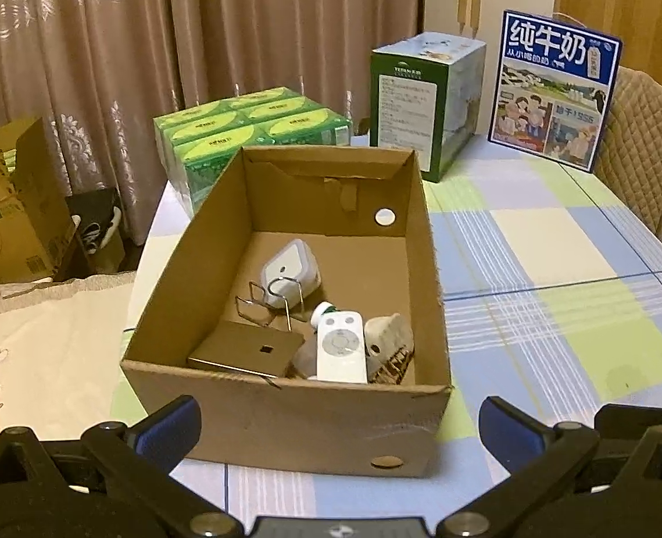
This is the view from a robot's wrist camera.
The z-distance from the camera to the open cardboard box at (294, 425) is 27.5 cm.
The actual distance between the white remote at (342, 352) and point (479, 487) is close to 16.6 cm.
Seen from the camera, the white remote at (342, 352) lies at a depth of 36.5 cm.
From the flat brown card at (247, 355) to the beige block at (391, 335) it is 13.2 cm.
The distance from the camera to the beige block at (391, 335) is 38.5 cm.
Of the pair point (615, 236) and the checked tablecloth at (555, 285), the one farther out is point (615, 236).
